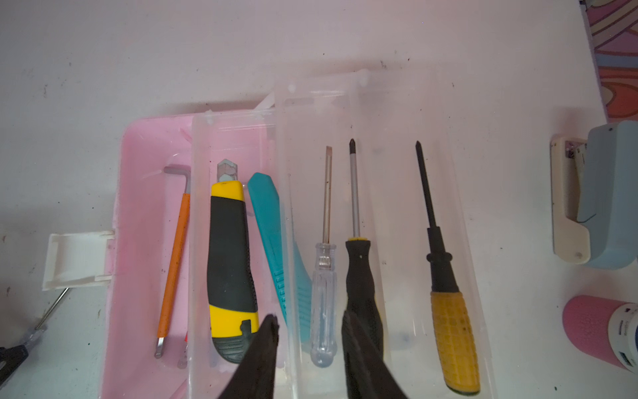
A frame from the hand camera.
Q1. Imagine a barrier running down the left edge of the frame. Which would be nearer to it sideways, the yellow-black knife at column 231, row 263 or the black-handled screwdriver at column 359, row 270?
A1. the yellow-black knife

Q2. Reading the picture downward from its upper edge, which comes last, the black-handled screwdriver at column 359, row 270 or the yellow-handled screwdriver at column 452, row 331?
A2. the yellow-handled screwdriver

